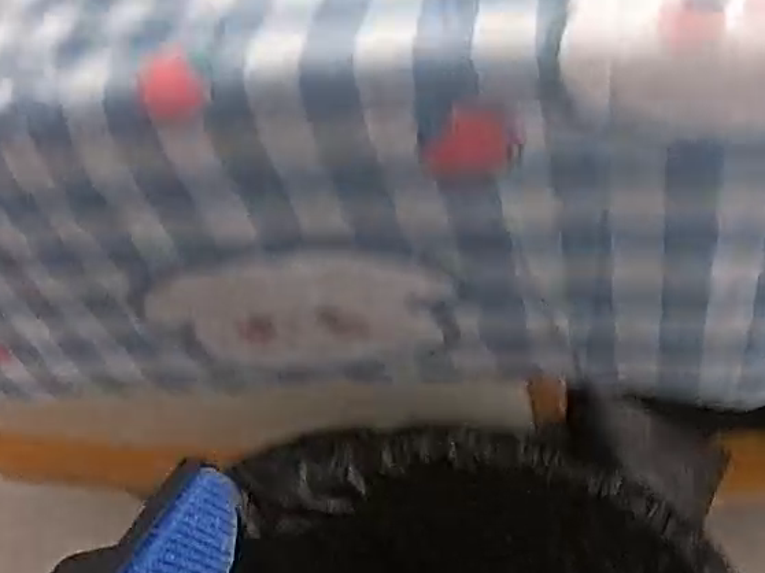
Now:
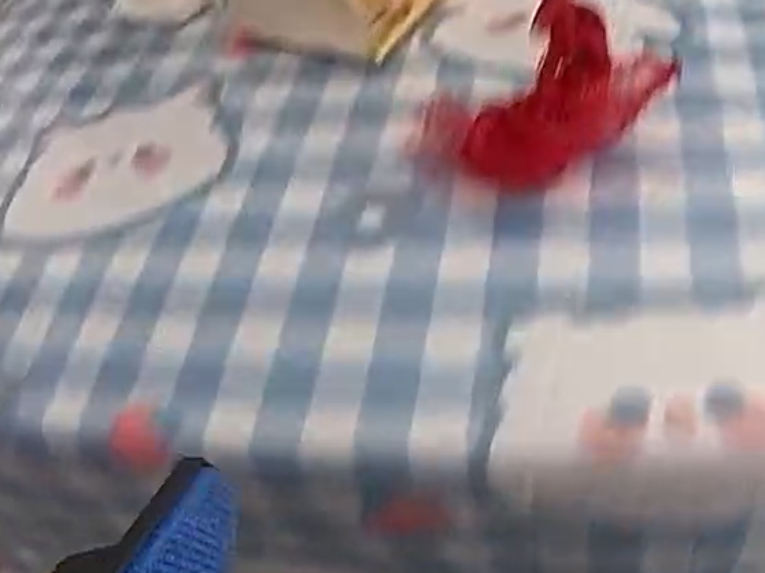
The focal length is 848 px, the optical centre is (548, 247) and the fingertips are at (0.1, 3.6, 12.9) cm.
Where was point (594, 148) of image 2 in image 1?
out of view
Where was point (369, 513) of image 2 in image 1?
[426, 141]
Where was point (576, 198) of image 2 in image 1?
out of view
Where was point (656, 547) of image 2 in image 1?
[735, 187]
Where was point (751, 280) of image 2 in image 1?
out of view
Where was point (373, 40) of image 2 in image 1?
out of view
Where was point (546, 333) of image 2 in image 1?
out of view
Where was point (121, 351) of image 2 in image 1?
[156, 17]
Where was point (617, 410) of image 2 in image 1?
out of view
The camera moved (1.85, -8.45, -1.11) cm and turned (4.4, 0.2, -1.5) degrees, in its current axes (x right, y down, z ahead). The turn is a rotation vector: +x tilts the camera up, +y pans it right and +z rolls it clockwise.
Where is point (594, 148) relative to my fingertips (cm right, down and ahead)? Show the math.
In image 1: out of view, so can't triangulate
Depth by eye ~ 26.3 cm
Right of the camera = (x - centre x) * depth / focal length = (594 - 548) * 26.3 / 848 = 1.4 cm
Down from the camera = (y - centre y) * depth / focal length = (148 - 247) * 26.3 / 848 = -3.1 cm
From the fingertips = (right, down, depth) - fingertips = (1.4, -3.1, 26.3) - (0.1, 3.6, 12.9) = (1.3, -6.7, 13.4) cm
Between the fingers? no
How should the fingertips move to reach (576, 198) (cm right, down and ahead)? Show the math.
In image 1: out of view, so can't triangulate
Depth by eye ~ 26.4 cm
Right of the camera = (x - centre x) * depth / focal length = (576 - 548) * 26.4 / 848 = 0.9 cm
Down from the camera = (y - centre y) * depth / focal length = (198 - 247) * 26.4 / 848 = -1.5 cm
From the fingertips = (right, down, depth) - fingertips = (0.9, -1.5, 26.4) - (0.1, 3.6, 12.9) = (0.8, -5.1, 13.5) cm
Between the fingers? no
